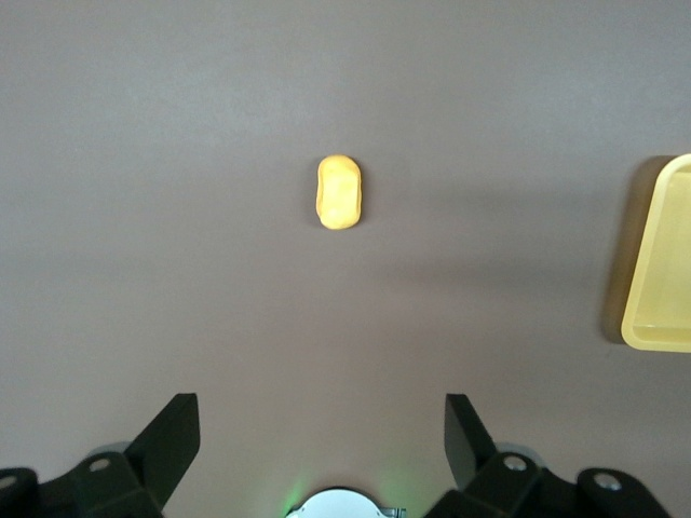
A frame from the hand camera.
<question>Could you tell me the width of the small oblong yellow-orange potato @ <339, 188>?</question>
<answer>5.3 centimetres</answer>
